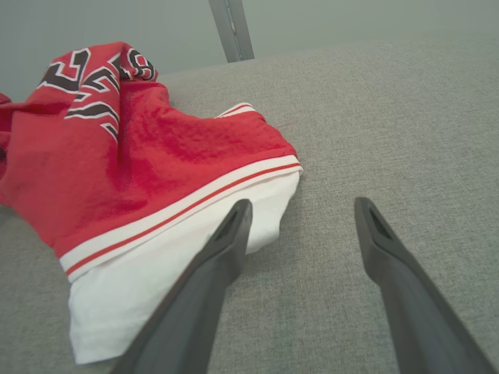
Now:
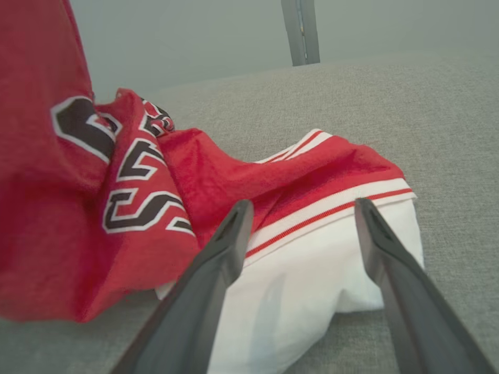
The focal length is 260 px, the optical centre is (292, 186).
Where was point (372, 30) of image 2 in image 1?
[300, 28]
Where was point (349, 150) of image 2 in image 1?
[244, 132]
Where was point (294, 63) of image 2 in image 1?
[229, 60]
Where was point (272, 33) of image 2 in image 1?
[203, 32]
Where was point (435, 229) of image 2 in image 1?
[318, 194]
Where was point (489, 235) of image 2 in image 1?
[360, 194]
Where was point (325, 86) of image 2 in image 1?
[242, 80]
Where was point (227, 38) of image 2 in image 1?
[157, 37]
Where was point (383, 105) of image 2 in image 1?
[290, 95]
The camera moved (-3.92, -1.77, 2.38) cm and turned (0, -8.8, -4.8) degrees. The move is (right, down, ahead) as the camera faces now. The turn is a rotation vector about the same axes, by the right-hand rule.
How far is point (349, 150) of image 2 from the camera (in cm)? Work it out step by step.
Match in image 1: (244, 132)
Lens distortion: small
With the camera's turn undone = (244, 132) rotated by (0, 8.8, 4.8) degrees = (289, 131)
Disparity in x = 289 - 349 = -60 px
Pixels from centre = 289 - 292 = -3 px
Depth = (focal length * move right - pixels from centre * move ahead) / disparity = (260 * (-3.92) - (-3) * 2.38) / (-60) = (-1019.2 - (-7.14)) / (-60) = -1012.06 / (-60) = 16.9 cm
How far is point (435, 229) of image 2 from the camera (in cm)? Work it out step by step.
Match in image 1: (318, 194)
Lens distortion: small
With the camera's turn undone = (318, 194) rotated by (0, 8.8, 4.8) degrees = (358, 198)
Disparity in x = 358 - 435 = -77 px
Pixels from centre = 358 - 292 = 66 px
Depth = (focal length * move right - pixels from centre * move ahead) / disparity = (260 * (-3.92) - 66 * 2.38) / (-77) = (-1019.2 - 157.08) / (-77) = -1176.28 / (-77) = 15.3 cm
